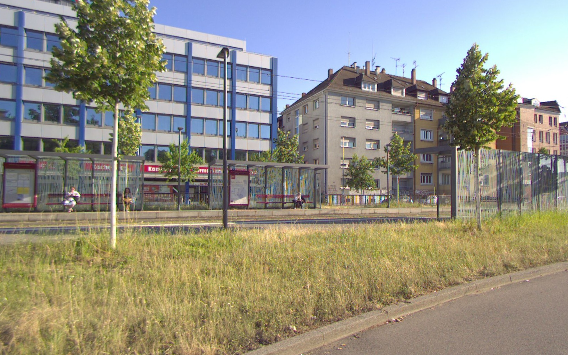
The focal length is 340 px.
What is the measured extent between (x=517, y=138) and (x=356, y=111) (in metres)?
33.1

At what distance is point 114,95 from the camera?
653 cm

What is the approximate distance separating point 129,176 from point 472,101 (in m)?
16.7

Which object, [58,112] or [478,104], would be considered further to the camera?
[58,112]

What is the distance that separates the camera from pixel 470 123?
32.8 feet

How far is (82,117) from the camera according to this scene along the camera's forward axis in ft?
114

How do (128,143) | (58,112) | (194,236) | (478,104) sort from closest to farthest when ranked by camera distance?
(194,236) < (478,104) < (128,143) < (58,112)

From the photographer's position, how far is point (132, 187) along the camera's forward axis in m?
18.9

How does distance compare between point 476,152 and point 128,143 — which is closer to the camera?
point 476,152

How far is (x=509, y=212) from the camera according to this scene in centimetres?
1259

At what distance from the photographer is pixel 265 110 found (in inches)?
1679

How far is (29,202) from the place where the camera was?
16800 mm

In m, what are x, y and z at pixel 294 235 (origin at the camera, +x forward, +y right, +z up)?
(8.26, 0.25, -1.35)

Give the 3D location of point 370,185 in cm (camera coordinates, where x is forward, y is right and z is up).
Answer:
(4223, 1072, -92)

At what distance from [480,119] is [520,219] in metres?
3.98

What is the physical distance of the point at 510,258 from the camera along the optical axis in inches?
246

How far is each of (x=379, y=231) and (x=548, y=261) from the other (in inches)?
141

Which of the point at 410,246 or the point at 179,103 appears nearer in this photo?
the point at 410,246

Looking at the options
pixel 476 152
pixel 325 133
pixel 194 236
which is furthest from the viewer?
pixel 325 133

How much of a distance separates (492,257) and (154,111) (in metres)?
36.9

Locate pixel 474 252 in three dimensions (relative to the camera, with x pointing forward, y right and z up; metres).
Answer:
(6.60, 3.75, -1.41)

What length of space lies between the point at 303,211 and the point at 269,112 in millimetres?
24988

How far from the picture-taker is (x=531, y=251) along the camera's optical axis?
7.17m
